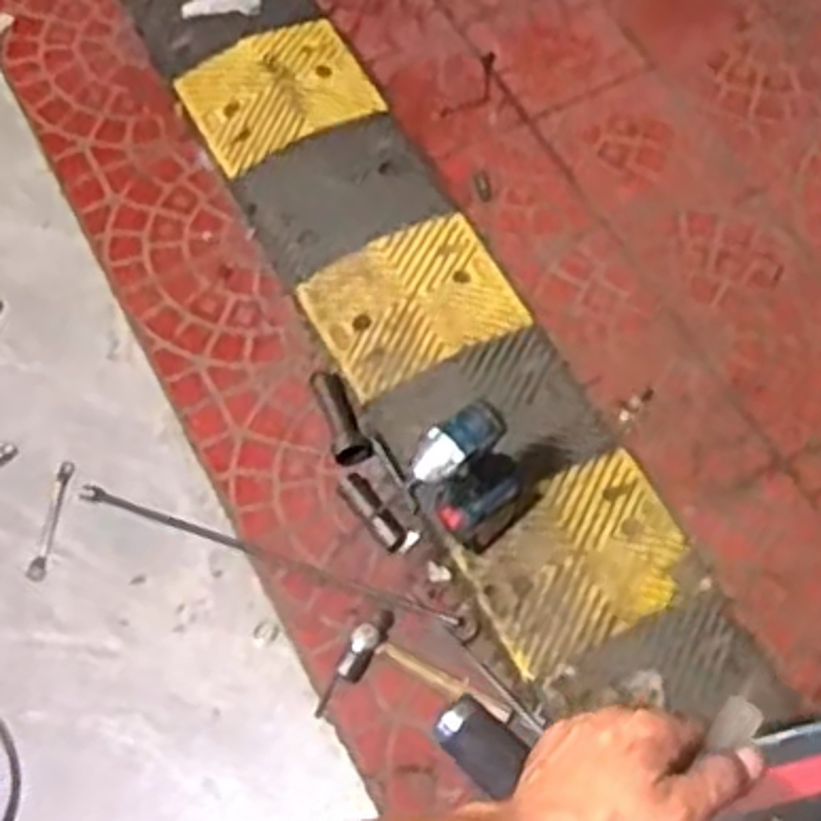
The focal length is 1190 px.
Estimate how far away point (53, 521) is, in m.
1.733
